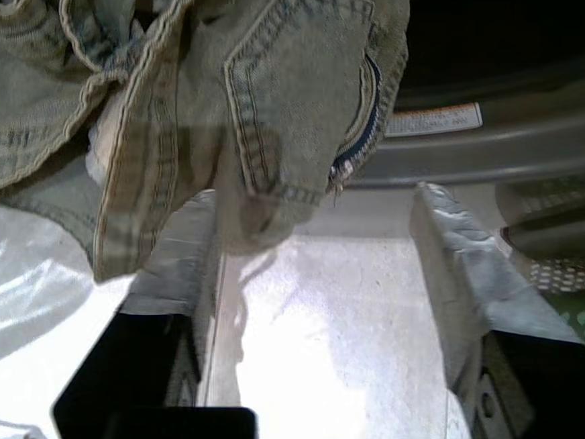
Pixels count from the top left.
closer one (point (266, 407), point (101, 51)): Point (101, 51)
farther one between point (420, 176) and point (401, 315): Point (401, 315)
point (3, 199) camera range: 23.0 centimeters
